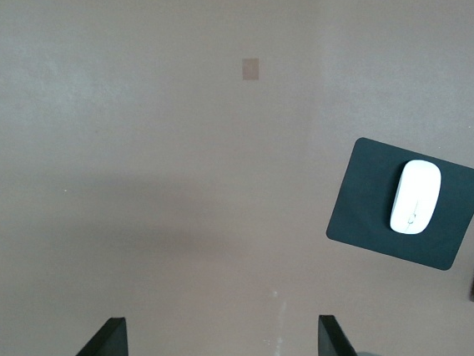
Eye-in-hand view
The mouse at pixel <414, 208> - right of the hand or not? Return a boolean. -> true
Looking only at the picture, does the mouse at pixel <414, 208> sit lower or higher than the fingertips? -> The mouse at pixel <414, 208> is higher in the picture.
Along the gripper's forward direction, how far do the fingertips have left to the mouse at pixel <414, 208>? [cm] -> 31.1 cm in the pointing direction.
